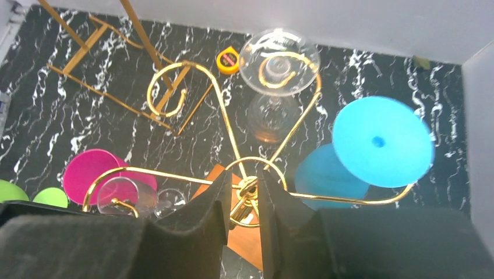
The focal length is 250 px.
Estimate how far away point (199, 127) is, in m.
0.56
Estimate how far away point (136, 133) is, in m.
0.56
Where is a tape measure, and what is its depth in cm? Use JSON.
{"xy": [227, 59], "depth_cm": 58.6}
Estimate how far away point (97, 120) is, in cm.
56.9
